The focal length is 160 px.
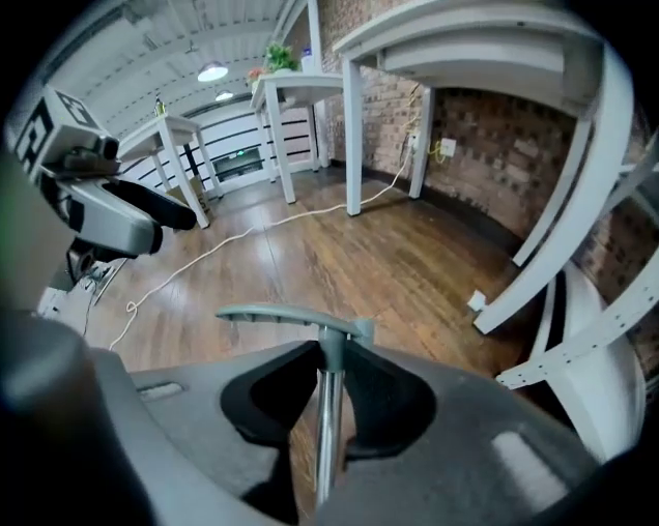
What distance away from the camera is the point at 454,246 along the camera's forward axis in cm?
58.0

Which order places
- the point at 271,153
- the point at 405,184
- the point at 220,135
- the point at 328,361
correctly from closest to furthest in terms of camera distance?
the point at 328,361 → the point at 405,184 → the point at 220,135 → the point at 271,153

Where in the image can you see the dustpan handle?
(285, 316)

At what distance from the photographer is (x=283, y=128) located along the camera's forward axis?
55.00 inches

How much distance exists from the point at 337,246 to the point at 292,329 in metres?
0.36

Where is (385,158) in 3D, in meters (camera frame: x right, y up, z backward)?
(0.440, 0.821, -1.056)

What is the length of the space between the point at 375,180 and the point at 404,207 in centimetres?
53.5

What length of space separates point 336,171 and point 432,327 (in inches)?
64.67

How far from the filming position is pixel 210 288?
520 mm

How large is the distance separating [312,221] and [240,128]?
57.51 inches

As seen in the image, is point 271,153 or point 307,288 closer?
point 307,288

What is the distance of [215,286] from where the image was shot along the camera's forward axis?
526 millimetres

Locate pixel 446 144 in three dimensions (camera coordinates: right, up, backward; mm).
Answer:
(635, 655, -612)

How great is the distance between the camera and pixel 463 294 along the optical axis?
1.372ft

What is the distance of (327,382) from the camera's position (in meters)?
0.10

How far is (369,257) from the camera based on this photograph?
1.888 ft

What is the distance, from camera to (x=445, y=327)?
0.36 m

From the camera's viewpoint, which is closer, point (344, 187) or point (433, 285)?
point (433, 285)
